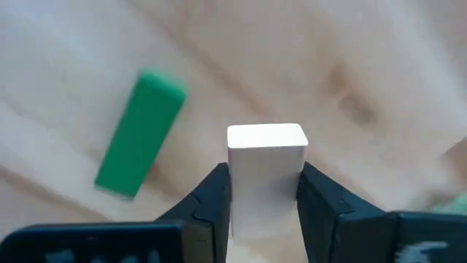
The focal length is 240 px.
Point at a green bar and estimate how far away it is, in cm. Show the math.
Pixel: (140, 133)
Endpoints: (118, 125), (161, 146)
Size in pixels = sqrt((161 - 118)**2 + (146 - 125)**2) = 48 px
Real size ~ 2.5 cm
Depth = focal length * real size / size in pixels = 240 * 2.5 / 48 = 12.5 cm
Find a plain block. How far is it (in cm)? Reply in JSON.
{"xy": [264, 169], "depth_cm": 9.1}
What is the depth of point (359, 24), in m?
0.122
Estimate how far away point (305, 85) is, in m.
0.134
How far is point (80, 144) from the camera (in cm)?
13.9
